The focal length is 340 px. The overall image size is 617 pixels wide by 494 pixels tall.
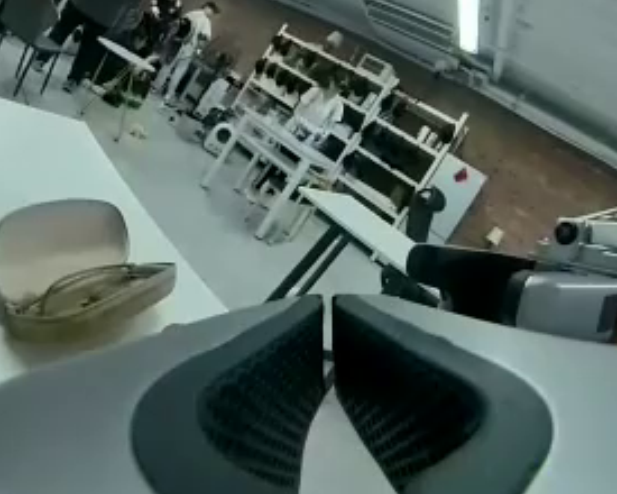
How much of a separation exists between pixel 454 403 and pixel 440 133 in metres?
4.028

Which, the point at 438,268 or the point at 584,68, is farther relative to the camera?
the point at 584,68

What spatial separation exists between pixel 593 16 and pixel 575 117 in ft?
5.726

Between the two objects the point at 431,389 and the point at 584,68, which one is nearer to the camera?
the point at 431,389

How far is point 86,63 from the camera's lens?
7.994 feet

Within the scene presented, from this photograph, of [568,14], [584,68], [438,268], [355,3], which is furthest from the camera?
[355,3]

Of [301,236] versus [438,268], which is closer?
[438,268]

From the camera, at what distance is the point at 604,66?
2.175m

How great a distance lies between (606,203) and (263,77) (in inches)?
183.77

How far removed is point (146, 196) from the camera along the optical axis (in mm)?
2162

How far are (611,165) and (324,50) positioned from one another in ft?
12.868

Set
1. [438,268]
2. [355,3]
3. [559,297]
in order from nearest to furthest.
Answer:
[559,297] < [438,268] < [355,3]

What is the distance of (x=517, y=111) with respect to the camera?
340.7cm

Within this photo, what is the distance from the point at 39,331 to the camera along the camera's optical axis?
0.217m

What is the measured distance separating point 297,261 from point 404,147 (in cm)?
199.9

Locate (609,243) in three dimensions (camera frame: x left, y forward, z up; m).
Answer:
(-0.201, 0.189, -0.013)

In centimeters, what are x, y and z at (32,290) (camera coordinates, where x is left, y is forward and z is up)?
(24.3, 27.0, -5.5)

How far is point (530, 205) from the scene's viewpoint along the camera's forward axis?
3618 millimetres

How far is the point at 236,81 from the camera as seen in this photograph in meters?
3.946

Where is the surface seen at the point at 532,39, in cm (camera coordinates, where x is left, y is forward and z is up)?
(-227.0, 250.9, 189.5)

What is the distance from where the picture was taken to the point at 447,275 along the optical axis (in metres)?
0.214

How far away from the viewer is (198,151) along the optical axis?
3496mm

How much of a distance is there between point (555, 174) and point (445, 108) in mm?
1582
